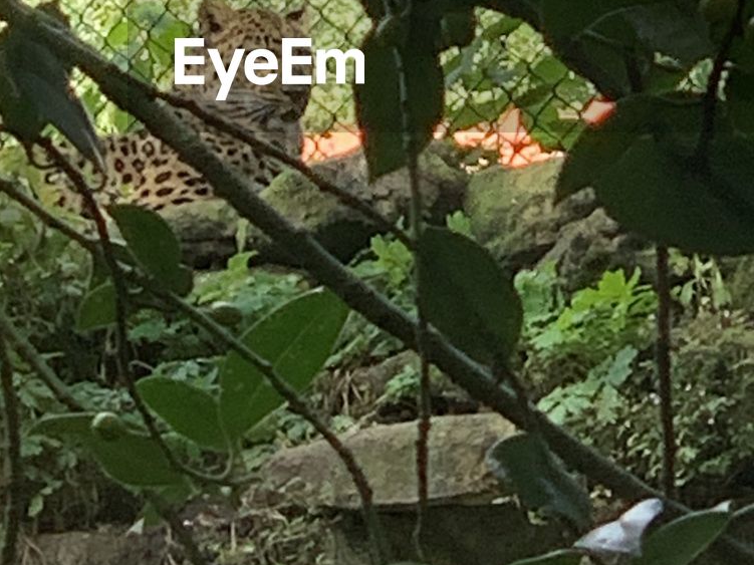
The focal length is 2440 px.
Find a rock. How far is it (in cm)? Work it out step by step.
Position in the image: (393, 465)
Endpoints: (262, 480), (511, 432)
Apparent span = sqrt((511 - 262)**2 + (480 - 432)**2) = 254 px
Actual span ~ 45.9 cm
Distance = focal length * actual span / apparent span = 2440 * 45.9 / 254 = 440.9 cm
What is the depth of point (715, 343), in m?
4.455
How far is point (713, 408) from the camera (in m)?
4.346
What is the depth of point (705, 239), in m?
2.160
